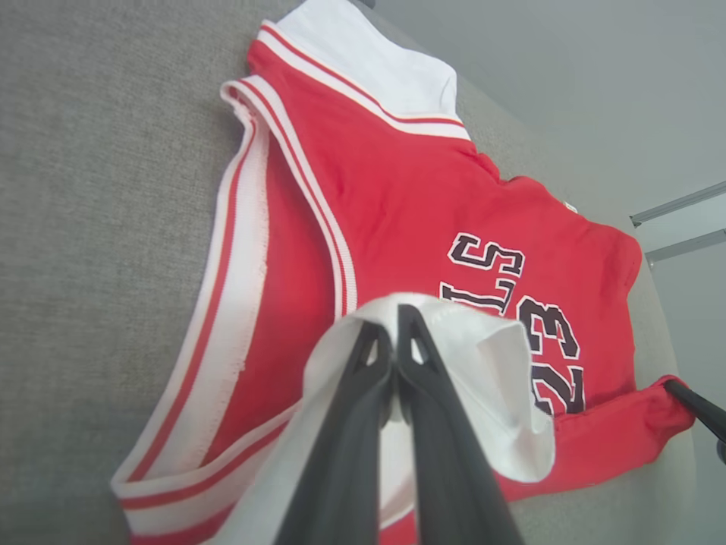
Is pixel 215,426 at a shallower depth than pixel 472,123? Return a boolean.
True
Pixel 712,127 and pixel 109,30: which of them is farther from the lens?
Pixel 712,127.
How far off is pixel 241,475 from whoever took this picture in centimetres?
12.9 cm.
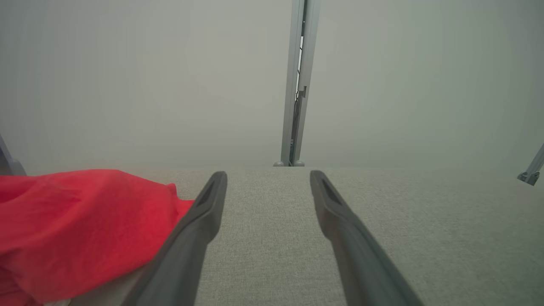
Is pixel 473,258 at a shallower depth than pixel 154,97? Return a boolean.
True
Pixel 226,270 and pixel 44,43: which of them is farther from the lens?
Pixel 44,43.
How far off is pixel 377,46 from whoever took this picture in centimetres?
59.6 cm.
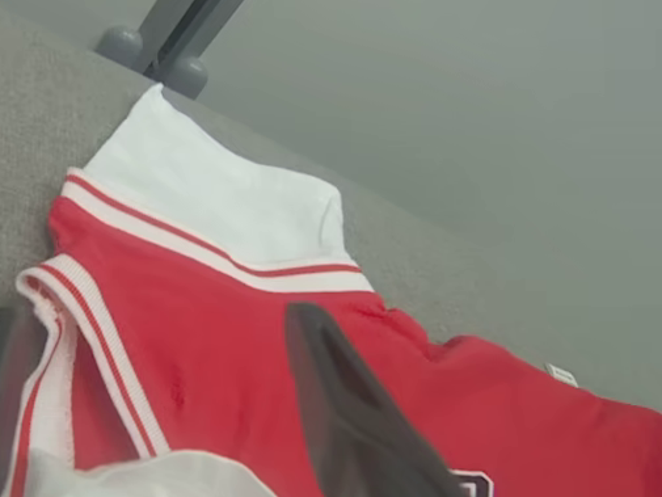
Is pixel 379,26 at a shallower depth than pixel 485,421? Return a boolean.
False
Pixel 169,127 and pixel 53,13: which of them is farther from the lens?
Pixel 53,13.
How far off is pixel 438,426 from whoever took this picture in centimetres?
29.0 cm.
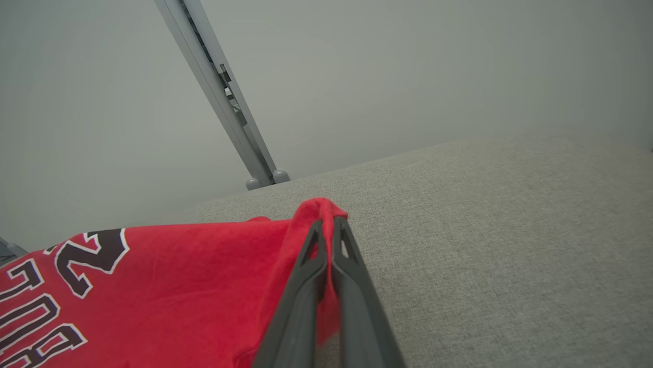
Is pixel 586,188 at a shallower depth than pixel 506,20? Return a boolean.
True
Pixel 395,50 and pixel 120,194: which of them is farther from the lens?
Pixel 120,194.
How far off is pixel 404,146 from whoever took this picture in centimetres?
58.9 cm.
